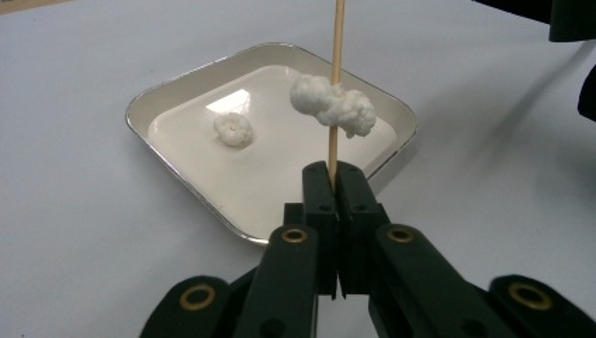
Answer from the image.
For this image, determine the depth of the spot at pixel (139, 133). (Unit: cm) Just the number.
17.6
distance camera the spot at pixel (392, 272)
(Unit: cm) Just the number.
6.1
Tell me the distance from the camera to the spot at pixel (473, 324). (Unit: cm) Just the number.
4.7
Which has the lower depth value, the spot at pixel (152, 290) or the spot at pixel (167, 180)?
spot at pixel (152, 290)
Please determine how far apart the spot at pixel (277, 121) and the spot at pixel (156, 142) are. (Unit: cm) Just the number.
8.1
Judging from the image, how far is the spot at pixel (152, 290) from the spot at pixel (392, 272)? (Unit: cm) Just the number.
11.9
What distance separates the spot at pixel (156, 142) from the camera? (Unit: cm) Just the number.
19.6
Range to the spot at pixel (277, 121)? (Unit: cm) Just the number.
21.8
